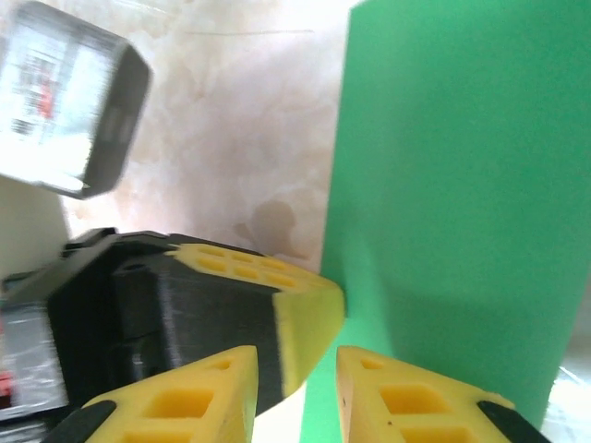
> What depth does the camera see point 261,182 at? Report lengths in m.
approximately 0.155 meters
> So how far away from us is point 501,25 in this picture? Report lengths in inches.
approximately 3.6 inches
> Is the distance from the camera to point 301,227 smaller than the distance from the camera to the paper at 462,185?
no
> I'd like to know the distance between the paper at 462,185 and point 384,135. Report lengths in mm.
approximately 29 millimeters
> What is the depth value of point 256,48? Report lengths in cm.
approximately 14.5 centimeters
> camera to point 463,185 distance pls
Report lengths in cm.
approximately 10.3 centimeters
